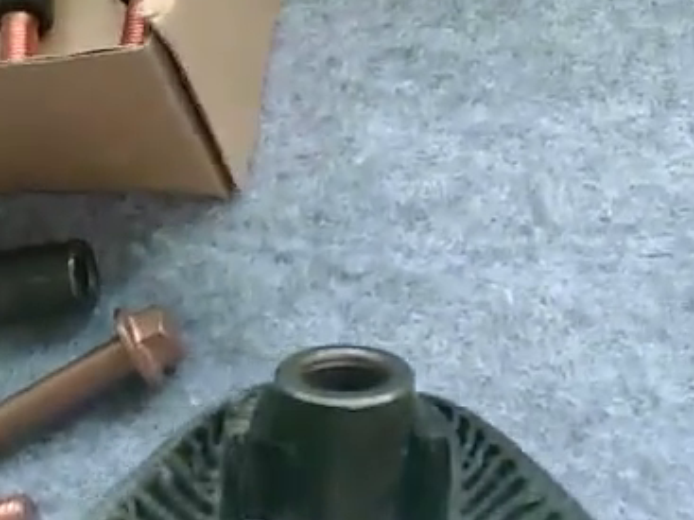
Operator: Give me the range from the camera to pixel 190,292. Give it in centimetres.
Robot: Around 22.8 centimetres.
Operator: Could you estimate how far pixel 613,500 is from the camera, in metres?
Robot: About 0.189 metres.
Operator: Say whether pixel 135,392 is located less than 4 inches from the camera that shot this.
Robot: nope
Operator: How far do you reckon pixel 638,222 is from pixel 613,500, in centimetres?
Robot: Straight line: 7.0 centimetres.
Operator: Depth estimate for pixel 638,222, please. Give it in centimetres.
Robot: Around 21.5 centimetres.
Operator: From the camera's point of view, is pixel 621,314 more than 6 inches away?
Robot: yep
